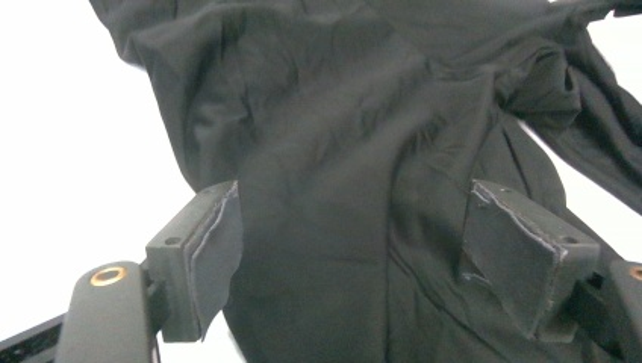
How far away does the surface at (x=564, y=319) sit from the point where this was shot? I need it in cm. Digits only.
Answer:
7.0
How far does the camera sit from the surface at (x=585, y=253)? I need it in cm. Digits only.
Answer:
6.5
Could you estimate how far the surface at (x=539, y=248) is from the camera? I need it in cm. Digits only.
Answer:
7.1
